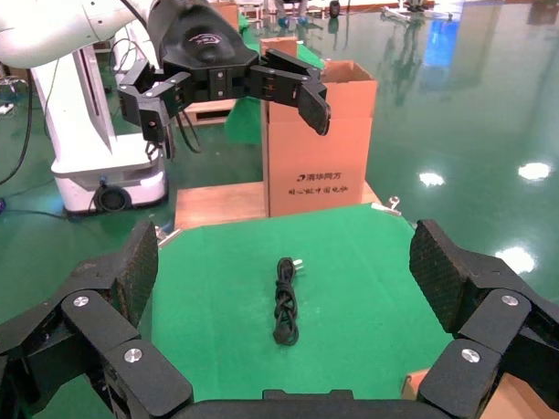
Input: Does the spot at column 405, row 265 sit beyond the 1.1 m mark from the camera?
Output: No.
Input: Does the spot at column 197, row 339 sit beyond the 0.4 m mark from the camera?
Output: Yes.
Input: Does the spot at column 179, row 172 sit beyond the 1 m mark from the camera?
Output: Yes.
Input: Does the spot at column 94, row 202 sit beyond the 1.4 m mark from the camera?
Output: Yes.
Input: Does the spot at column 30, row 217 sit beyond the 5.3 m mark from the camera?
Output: No.
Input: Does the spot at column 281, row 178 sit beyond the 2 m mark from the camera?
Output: No.
